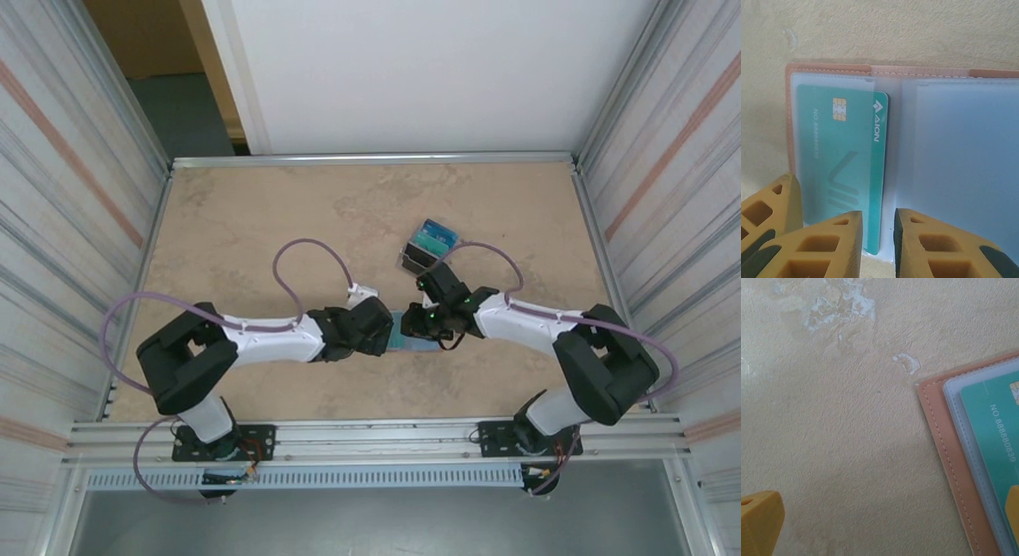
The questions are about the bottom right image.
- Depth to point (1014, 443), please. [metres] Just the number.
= 0.100
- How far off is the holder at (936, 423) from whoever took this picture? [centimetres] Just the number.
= 11.4
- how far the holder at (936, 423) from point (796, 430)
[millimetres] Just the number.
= 74
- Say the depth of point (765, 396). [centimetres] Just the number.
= 12.6
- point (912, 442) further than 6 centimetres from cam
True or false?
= True.
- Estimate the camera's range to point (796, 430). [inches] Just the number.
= 4.8
